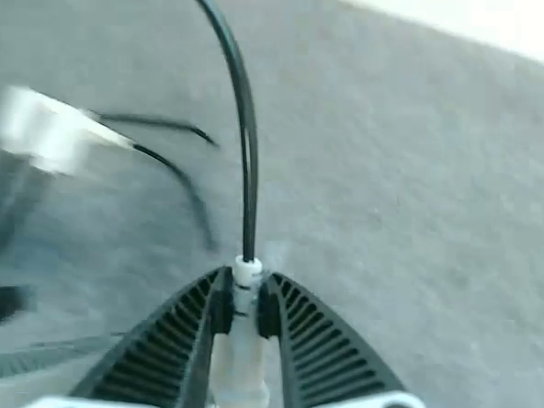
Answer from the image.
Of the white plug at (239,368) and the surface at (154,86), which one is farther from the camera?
The surface at (154,86)

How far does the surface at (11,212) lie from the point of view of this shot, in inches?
Around 13.0 inches

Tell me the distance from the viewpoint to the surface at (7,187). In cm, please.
Around 34.1 centimetres

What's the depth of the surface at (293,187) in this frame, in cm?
Around 31.9 centimetres

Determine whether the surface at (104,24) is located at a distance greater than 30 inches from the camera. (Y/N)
N

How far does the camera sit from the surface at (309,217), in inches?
Around 12.1 inches

